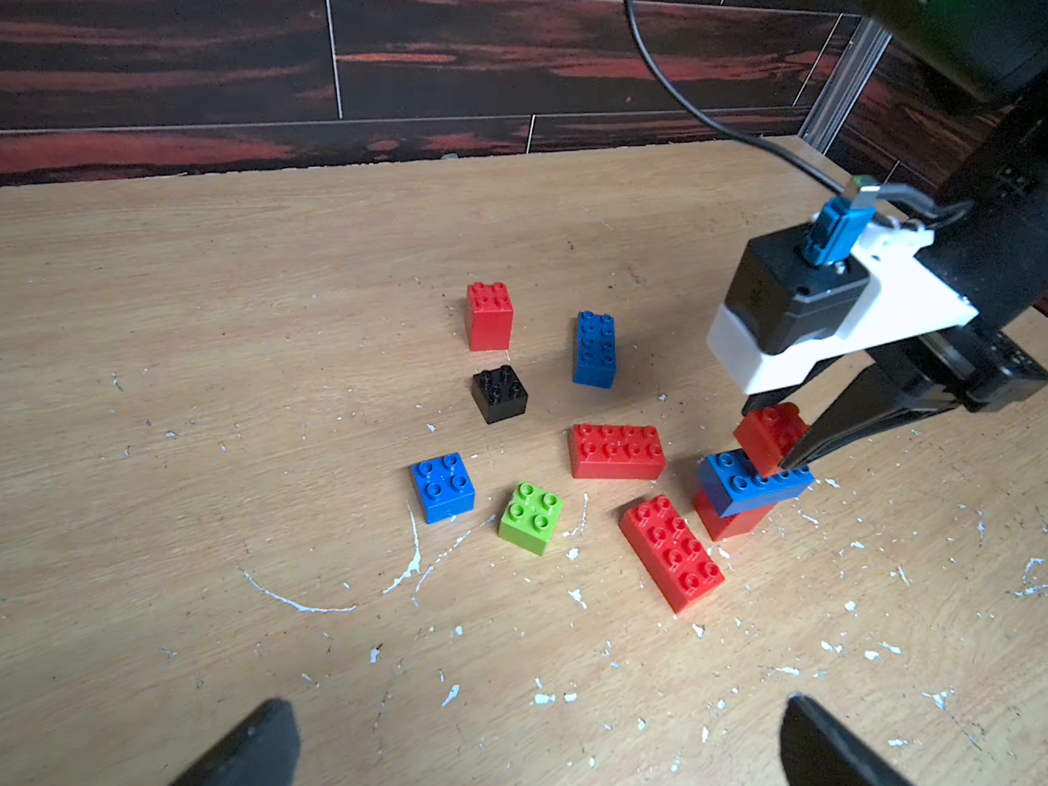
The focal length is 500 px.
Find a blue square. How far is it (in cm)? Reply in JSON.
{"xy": [442, 486], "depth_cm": 30.9}
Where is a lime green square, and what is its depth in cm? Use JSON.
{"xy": [531, 517], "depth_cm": 30.7}
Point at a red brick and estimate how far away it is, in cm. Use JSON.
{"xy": [730, 521], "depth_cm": 32.1}
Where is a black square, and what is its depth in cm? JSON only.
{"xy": [500, 392], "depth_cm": 35.7}
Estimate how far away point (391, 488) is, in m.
0.322
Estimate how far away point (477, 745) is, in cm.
24.9
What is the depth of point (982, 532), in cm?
38.3
